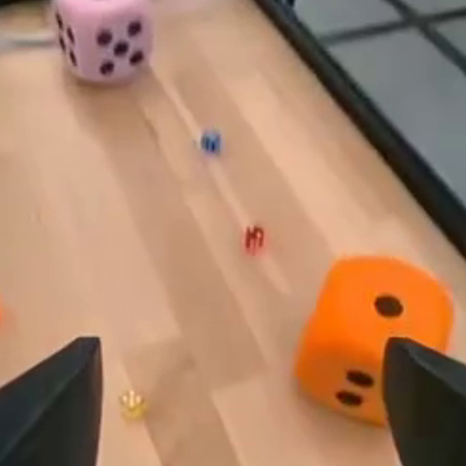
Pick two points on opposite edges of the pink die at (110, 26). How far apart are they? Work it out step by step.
True span ≈ 9.3 cm
Endpoints: (55, 31), (149, 24)
Span in the image = √((149 - 55)² + (31 - 24)²) = 94 px
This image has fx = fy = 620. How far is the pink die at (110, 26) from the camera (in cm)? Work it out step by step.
Depth = focal length · true span / span in the image = 620 · 9.3 / 94 = 61.3 cm
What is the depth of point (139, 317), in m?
0.457
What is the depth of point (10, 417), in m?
0.074
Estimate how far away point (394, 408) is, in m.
0.103
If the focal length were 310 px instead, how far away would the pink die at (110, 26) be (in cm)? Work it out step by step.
Depth = focal length · true span / span in the image = 310 · 9.3 / 94 = 30.7 cm
